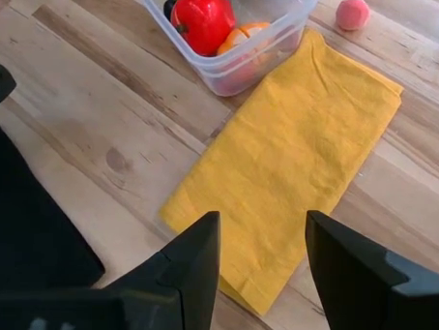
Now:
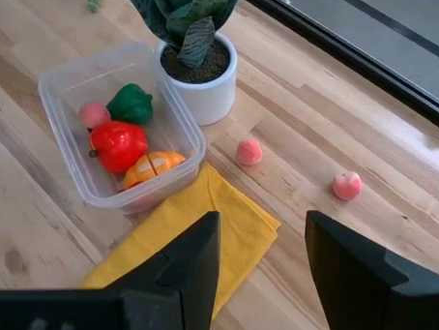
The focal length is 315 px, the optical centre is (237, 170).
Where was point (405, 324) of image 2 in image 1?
on the gripper
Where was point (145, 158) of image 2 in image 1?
[237, 31]
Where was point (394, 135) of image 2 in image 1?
out of view
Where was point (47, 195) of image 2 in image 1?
[134, 93]
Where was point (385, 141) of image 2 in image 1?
out of view
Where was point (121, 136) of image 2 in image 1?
[208, 6]
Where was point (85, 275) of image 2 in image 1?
[191, 166]
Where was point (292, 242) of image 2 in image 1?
[420, 109]
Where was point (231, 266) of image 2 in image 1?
[353, 138]
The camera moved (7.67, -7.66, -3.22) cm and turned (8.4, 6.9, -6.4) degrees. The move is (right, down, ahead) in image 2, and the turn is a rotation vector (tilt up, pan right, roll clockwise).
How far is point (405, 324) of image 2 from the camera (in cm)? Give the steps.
Match in image 1: it moves with the camera, so can't triangulate
Depth ≈ 5.3 cm
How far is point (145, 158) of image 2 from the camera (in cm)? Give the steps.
Match in image 1: (237, 31)
Lens distortion: small
With the camera's turn undone = (237, 31) rotated by (-8.4, -6.9, 6.4) degrees = (212, 81)
Parallax in y = 81 - 158 = -77 px
Pixels from centre = 81 - 170 = -89 px
Depth = (focal length · move down - pixels from centre · move ahead) / parallax = (315 · (-7.66) - (-89) · (-3.22)) / (-77) = (-2412.9 - 286.58) / (-77) = -2699.48 / (-77) = 35.1 cm
